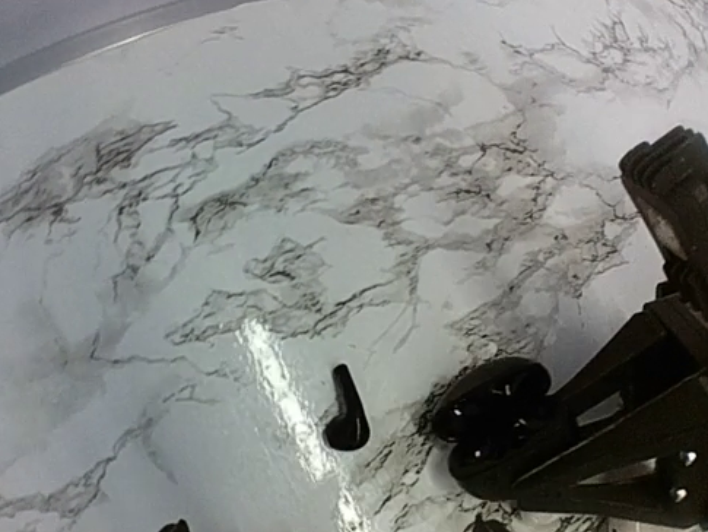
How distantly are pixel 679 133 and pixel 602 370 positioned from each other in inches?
3.65

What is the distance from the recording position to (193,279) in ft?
0.625

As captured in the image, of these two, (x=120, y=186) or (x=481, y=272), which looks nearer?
(x=120, y=186)

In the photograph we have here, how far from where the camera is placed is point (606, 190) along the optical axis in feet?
0.838

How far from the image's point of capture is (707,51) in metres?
0.360

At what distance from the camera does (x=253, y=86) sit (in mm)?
229

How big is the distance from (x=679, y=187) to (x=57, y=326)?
0.713 ft

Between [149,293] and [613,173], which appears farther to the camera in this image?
[613,173]

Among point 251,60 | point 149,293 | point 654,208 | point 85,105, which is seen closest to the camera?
point 654,208

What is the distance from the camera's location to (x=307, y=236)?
207 millimetres

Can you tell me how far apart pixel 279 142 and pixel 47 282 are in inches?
4.73

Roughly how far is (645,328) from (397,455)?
110mm

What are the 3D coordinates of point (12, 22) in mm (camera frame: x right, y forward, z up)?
(-184, 202, 137)

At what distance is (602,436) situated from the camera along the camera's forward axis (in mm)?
145

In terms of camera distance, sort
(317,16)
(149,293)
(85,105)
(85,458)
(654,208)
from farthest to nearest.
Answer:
(317,16) → (85,105) → (149,293) → (85,458) → (654,208)

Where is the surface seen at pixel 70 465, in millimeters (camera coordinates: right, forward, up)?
(-107, 155, -75)

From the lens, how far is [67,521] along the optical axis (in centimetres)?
14.7

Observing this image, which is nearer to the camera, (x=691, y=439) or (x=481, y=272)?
(x=691, y=439)

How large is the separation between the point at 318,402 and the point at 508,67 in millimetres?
221

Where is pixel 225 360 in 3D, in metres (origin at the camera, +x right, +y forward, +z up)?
(-0.049, 0.182, -0.036)

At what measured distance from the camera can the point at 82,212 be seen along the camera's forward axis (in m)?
0.190

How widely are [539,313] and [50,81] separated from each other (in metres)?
0.269

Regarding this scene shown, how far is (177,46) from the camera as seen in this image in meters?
0.230
